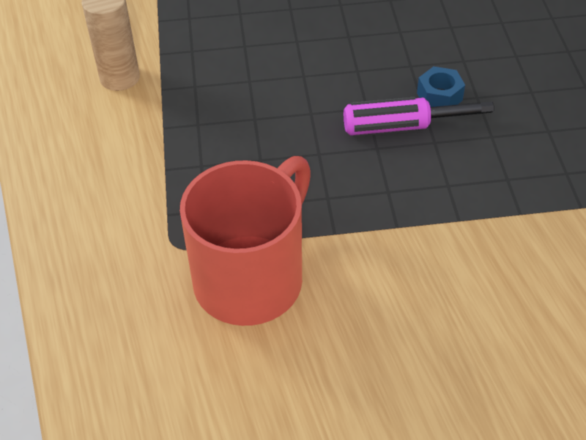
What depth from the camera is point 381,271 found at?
2.055 ft

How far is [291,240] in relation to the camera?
556 mm

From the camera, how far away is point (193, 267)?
22.84 inches

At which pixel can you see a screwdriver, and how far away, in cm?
(401, 115), 69.4 cm

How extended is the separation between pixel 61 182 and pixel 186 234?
170 millimetres

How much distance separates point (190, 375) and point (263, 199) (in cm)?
12.4

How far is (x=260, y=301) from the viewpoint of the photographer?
0.580 metres

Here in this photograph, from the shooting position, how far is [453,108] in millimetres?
703

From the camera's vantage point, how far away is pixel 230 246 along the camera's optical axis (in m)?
0.637

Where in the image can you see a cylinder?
(112, 42)

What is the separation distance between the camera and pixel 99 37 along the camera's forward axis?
70.6cm

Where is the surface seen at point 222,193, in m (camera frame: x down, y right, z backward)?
(-0.017, -0.047, -0.602)

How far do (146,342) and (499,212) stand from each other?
0.267 meters

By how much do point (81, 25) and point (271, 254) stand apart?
362 mm

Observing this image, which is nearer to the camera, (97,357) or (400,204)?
(97,357)

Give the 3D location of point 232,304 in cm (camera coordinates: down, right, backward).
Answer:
(5.4, -3.8, -58.2)

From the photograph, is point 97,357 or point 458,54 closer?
point 97,357

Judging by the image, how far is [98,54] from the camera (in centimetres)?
72.1

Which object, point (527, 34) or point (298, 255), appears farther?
point (527, 34)
